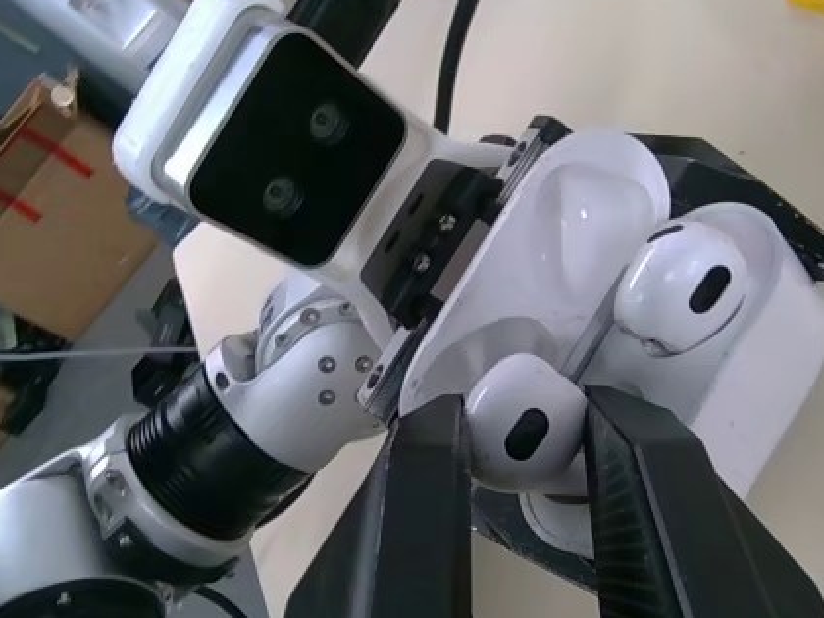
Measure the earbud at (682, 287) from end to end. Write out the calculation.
Physical size: about 1.9 cm
Edges: (640, 337), (727, 236)
Size in pixels = sqrt((727 - 640)^2 + (337 - 236)^2) = 133 px
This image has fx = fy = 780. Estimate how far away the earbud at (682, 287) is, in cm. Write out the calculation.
Depth = focal length * physical size / size in pixels = 780 * 1.9 / 133 = 11.1 cm
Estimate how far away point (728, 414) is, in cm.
11.7
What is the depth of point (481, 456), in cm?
9.8
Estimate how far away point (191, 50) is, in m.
0.147
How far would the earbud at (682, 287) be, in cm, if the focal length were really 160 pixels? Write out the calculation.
Depth = focal length * physical size / size in pixels = 160 * 1.9 / 133 = 2.3 cm
